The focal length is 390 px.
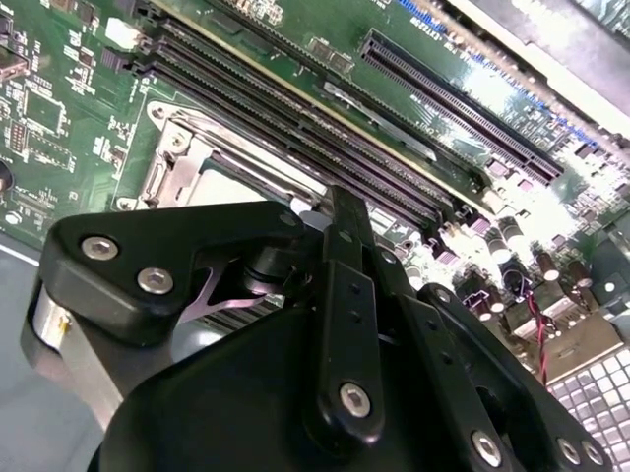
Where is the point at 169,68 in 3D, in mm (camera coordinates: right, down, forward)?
(-54, -62, 146)

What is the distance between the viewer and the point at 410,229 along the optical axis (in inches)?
7.13

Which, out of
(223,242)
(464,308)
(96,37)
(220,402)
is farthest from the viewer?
(96,37)

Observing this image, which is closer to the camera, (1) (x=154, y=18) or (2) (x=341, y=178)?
(1) (x=154, y=18)

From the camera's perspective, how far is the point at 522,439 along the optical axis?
86 mm

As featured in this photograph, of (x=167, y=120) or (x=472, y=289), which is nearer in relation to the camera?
(x=167, y=120)

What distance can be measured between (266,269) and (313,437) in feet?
0.18

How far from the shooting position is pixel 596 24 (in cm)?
6.9

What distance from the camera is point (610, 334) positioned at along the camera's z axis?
163 millimetres

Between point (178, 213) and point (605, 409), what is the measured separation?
6.93 inches

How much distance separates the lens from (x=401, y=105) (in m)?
0.15

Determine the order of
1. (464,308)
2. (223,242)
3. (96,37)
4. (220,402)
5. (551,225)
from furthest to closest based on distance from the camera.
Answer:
(551,225), (96,37), (464,308), (223,242), (220,402)

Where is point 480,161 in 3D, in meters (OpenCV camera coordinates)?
(0.068, -0.029, 0.158)

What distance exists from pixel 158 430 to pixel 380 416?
0.112ft

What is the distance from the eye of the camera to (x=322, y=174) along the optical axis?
0.540 ft

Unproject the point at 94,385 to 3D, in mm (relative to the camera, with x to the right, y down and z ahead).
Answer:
(-40, 28, 70)

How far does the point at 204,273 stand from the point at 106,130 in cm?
11.0

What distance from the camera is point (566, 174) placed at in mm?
156

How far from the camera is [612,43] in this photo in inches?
2.76

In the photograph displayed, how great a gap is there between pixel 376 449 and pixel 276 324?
1.20 inches

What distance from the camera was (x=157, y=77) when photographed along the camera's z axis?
5.81 inches

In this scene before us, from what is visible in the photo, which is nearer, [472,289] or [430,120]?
[430,120]

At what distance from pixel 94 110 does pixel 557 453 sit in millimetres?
193
